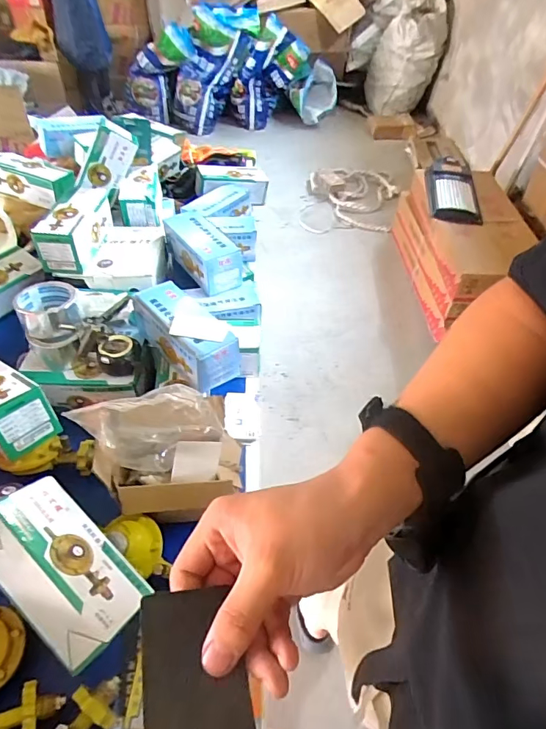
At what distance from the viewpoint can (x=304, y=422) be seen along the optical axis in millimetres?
1702

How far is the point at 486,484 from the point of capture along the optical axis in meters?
0.353

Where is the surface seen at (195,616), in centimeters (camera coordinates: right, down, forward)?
(-4.4, 14.2, 25.9)

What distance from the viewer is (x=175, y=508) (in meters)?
0.562

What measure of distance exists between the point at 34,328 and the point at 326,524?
1.966 feet

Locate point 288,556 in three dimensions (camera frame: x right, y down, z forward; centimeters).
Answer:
(0.8, 10.4, 24.8)

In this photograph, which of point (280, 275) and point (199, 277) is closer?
point (199, 277)

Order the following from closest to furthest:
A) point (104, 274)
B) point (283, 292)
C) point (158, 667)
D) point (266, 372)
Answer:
point (158, 667) < point (104, 274) < point (266, 372) < point (283, 292)

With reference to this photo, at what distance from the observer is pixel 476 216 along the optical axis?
6.881 feet

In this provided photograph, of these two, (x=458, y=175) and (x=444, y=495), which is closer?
(x=444, y=495)

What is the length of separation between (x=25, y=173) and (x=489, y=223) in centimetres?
180.3

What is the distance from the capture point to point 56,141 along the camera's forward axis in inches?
47.25

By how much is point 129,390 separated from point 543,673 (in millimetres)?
601

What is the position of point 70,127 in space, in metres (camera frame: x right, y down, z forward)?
(-0.521, -0.608, 1.178)

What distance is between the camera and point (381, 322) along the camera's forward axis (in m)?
2.176

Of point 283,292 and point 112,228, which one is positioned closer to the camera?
point 112,228

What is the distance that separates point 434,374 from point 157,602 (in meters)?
0.226

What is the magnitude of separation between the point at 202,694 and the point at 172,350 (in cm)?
50.8

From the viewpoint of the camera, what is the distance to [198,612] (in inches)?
10.27

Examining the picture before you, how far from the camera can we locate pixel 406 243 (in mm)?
2453

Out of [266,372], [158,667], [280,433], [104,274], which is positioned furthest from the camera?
[266,372]

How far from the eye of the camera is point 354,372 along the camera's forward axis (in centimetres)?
192.2

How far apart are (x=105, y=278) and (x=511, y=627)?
78.1 centimetres
